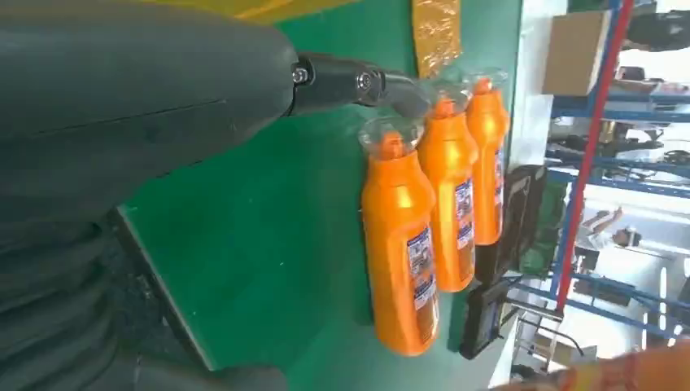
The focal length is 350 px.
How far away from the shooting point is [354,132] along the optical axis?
0.343 m

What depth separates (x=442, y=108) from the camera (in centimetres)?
41.2

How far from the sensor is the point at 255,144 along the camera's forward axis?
9.89 inches

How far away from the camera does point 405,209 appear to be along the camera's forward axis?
1.116 feet

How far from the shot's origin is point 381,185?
1.119ft

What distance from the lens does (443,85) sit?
43.8 cm

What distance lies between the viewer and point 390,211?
1.118ft
